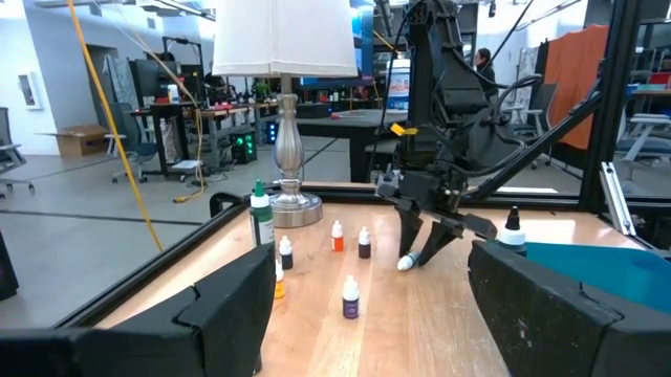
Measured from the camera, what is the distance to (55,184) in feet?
13.473

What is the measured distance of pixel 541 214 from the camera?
0.681m

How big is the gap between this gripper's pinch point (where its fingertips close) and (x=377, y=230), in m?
0.523

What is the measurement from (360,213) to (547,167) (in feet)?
12.252

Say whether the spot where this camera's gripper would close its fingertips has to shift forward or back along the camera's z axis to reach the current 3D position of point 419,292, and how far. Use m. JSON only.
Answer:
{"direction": "forward", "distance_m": 0.325}

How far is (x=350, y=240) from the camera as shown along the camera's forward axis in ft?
1.934

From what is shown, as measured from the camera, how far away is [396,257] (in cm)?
52.6

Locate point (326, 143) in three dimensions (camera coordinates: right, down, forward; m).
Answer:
(-0.181, -0.743, 5.262)

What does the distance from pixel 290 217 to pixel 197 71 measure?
433.5cm

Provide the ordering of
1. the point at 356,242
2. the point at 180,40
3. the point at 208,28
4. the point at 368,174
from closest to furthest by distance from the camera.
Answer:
the point at 356,242, the point at 368,174, the point at 180,40, the point at 208,28

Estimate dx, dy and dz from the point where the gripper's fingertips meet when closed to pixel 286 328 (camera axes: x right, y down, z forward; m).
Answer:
(-0.067, 0.132, 0.264)

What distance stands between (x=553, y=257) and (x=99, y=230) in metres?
3.243

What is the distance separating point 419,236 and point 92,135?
6191mm

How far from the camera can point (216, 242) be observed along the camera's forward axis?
1.934ft

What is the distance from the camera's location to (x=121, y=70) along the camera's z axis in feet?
13.832

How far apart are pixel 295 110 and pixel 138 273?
373 millimetres

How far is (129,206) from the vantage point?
10.770 feet

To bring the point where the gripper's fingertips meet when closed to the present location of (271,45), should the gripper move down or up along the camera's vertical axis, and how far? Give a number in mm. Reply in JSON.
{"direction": "up", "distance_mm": 235}

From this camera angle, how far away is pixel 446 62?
0.530 metres

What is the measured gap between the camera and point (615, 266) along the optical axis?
39.2 cm

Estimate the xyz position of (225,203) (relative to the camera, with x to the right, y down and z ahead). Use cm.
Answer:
(-25.3, 2.6, 76.5)

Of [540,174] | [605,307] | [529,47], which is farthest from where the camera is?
[529,47]

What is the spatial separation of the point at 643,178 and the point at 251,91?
4826 mm

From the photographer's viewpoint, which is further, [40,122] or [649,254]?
[40,122]

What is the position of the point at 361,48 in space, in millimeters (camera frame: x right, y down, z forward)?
(105, -658, 1552)

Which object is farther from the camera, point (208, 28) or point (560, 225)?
point (208, 28)
